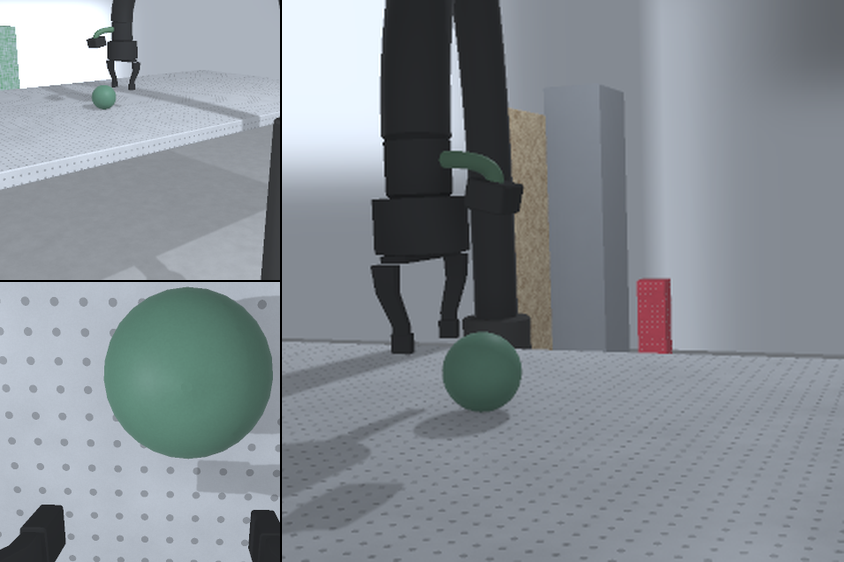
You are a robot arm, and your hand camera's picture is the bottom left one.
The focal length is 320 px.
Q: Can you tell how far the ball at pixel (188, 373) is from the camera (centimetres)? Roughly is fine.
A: 9
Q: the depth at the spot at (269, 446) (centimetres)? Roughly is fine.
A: 16
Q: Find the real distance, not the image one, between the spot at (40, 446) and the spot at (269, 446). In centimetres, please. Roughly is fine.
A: 12
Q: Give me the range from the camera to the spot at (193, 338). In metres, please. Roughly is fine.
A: 0.09
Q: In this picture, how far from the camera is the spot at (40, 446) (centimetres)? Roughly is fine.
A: 18
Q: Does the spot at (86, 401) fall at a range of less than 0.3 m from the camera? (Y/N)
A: Y
